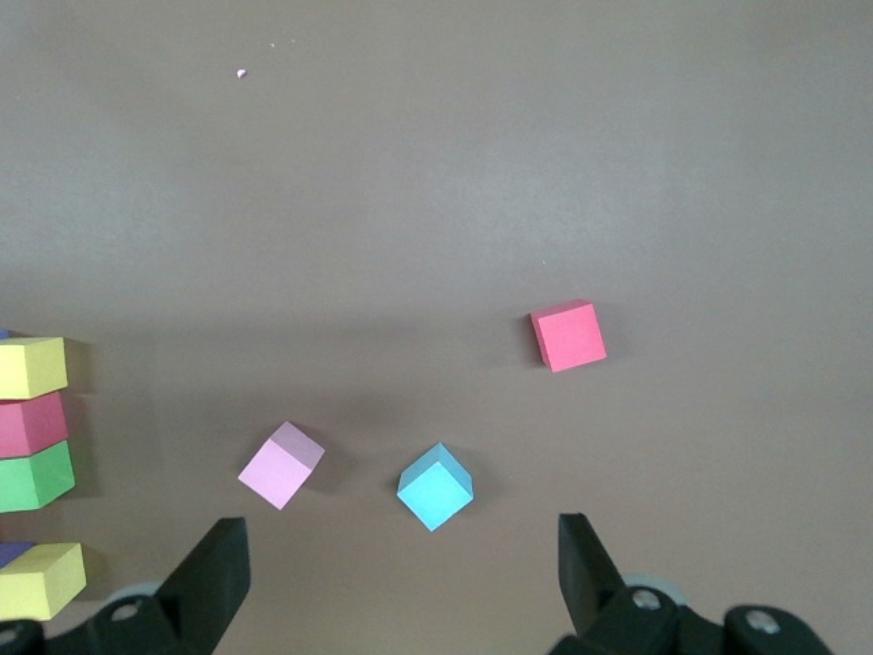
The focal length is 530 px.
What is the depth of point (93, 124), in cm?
58.6
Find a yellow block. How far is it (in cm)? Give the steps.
Position in the image: (41, 580)
Edges: (42, 545), (42, 620)
Apparent span = 620 - 545 = 75 px
Actual span ≈ 8.7 cm
Distance = focal length · actual span / apparent span = 530 · 8.7 / 75 = 61.5 cm
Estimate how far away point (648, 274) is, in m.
0.599
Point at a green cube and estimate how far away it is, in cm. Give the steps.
Position in the image: (37, 478)
Edges: (27, 457), (43, 507)
Apparent span = √((43 - 27)² + (507 - 457)²) = 52 px
Actual span ≈ 6.1 cm
Distance = focal length · actual span / apparent span = 530 · 6.1 / 52 = 62.2 cm
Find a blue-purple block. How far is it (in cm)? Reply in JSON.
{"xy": [25, 546], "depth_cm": 64.5}
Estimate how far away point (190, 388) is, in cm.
62.6
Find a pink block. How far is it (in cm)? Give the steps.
Position in the image: (568, 330)
Edges: (560, 305), (577, 364)
Apparent span = √((577 - 560)² + (364 - 305)²) = 61 px
Actual span ≈ 6.4 cm
Distance = focal length · actual span / apparent span = 530 · 6.4 / 61 = 55.6 cm
